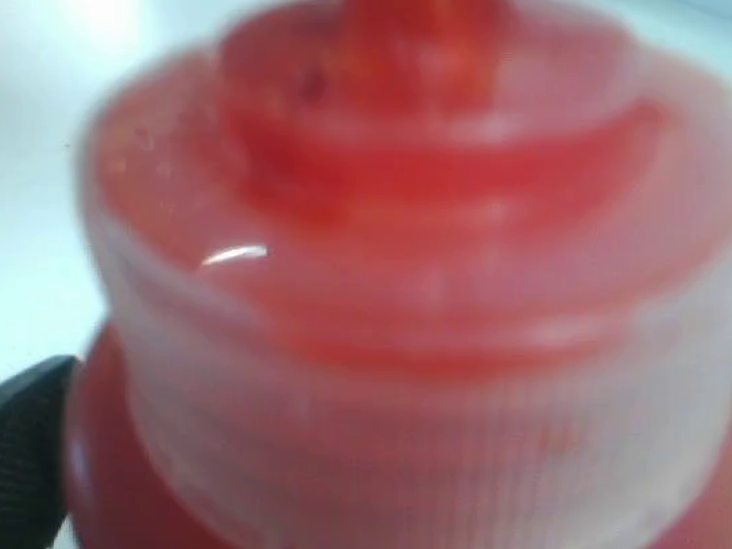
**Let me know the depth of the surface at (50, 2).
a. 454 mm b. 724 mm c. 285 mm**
b

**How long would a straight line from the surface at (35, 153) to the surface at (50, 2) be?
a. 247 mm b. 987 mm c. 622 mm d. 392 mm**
d

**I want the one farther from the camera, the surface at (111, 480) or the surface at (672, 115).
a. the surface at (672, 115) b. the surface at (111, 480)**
a

